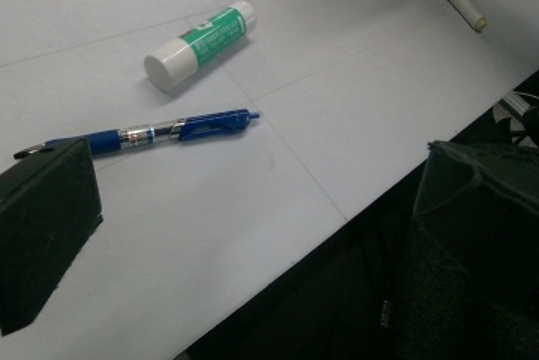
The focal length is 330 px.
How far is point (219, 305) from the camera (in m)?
0.171
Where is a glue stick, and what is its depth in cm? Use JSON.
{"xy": [189, 51], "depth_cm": 21.3}
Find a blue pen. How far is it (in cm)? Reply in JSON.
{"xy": [226, 123], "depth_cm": 21.4}
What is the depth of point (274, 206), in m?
0.204
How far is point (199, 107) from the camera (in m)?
0.224
